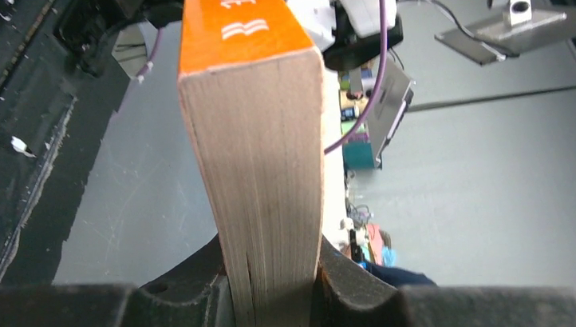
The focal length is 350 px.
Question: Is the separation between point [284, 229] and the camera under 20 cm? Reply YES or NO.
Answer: YES

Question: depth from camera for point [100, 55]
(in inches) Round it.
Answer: It's about 17 in away.

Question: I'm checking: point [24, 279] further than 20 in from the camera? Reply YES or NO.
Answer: NO

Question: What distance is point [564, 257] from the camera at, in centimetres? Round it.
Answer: About 277 cm from the camera.

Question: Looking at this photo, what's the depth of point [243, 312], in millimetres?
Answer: It's 92 mm away.

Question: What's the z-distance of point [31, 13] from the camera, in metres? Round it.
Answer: 0.34 m or so.

